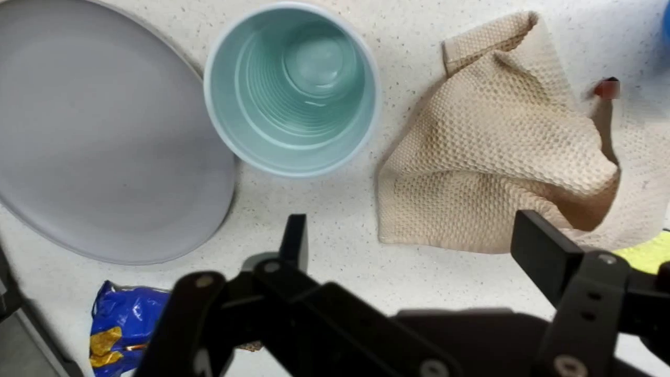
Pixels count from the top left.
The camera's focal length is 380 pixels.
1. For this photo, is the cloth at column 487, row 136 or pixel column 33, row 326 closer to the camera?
the cloth at column 487, row 136
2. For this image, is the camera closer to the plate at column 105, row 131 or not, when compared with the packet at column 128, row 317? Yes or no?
yes
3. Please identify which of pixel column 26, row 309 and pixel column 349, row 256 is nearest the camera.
pixel column 349, row 256
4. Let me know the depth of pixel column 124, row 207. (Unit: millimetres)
387 mm
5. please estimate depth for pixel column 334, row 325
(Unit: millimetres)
84 mm
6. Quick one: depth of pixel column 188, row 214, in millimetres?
386 mm
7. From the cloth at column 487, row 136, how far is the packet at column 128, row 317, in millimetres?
415 mm
